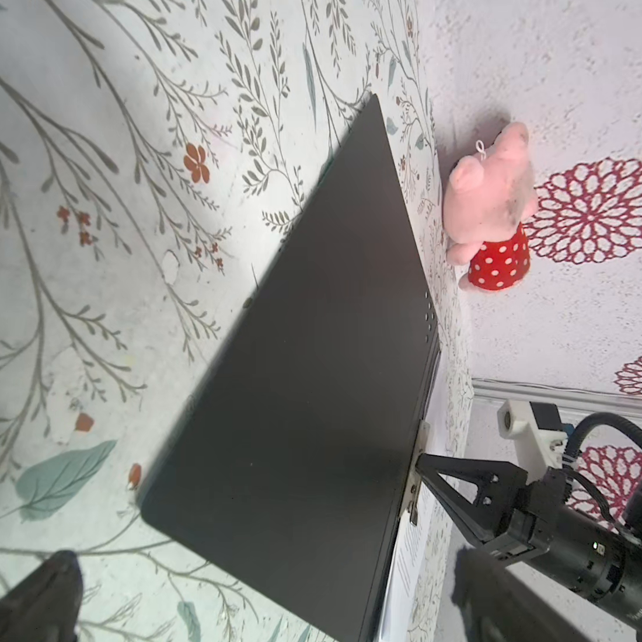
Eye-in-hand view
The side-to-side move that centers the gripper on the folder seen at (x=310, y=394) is 1.0 inches to the right.
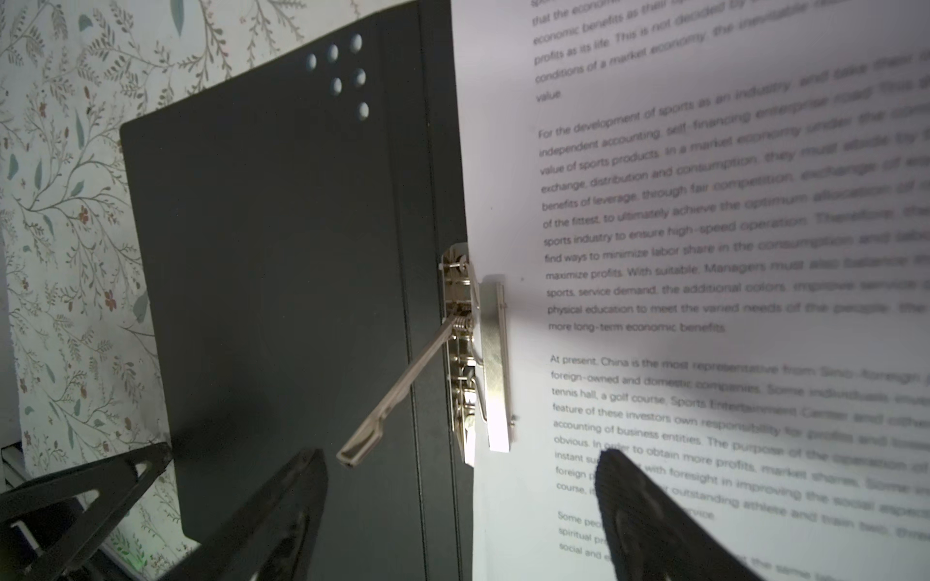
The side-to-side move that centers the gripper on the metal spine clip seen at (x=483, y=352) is 0.4 inches to the right.
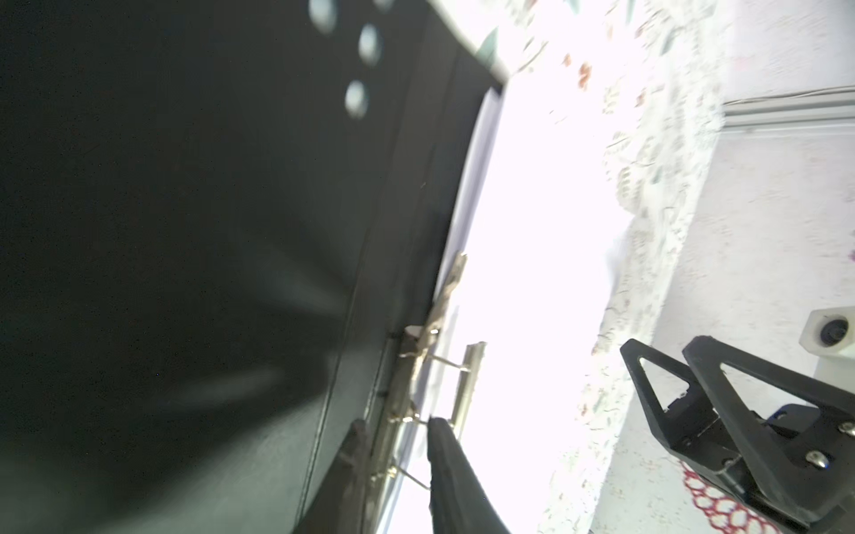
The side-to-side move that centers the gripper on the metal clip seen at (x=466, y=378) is 1.1 inches to the right.
